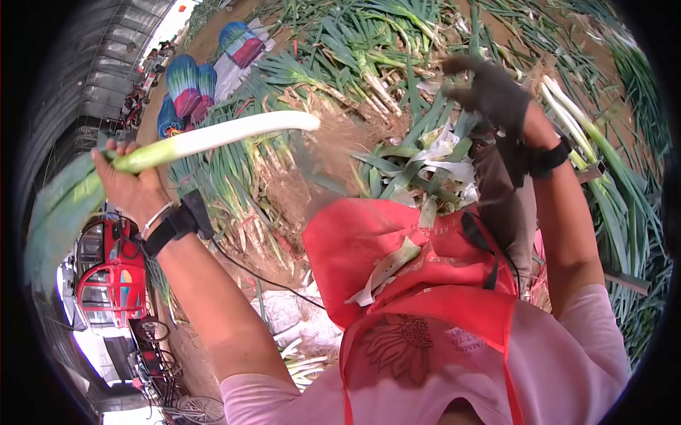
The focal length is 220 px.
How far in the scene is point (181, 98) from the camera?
4.428 feet

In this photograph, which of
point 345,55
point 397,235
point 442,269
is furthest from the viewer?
point 345,55

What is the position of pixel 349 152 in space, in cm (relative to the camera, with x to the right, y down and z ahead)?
(0.9, -19.5, 78.7)

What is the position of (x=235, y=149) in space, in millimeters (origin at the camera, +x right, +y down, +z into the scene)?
(-575, -288, 996)

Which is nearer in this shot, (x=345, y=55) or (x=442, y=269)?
(x=442, y=269)

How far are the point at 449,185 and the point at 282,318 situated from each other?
3.348ft

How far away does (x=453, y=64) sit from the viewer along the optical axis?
0.214 m

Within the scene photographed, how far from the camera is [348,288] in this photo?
0.397 m

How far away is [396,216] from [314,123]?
329 millimetres

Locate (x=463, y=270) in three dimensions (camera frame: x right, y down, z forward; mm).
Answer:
(187, 105, 303)

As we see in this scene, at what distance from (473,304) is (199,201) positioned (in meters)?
0.363

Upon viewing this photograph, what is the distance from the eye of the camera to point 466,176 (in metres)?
0.629

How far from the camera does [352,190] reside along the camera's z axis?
0.784 meters

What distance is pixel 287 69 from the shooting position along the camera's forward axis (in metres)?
0.959

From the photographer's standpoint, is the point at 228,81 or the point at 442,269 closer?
the point at 442,269

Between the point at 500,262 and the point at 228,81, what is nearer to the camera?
the point at 500,262

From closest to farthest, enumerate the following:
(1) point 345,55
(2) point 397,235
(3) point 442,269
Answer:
(3) point 442,269
(2) point 397,235
(1) point 345,55

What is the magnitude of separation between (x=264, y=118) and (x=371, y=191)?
529 millimetres

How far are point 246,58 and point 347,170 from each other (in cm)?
143.8

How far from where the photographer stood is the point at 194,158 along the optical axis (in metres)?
1.176

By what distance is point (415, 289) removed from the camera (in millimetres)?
344

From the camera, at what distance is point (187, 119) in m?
1.532

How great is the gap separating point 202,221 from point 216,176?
920mm
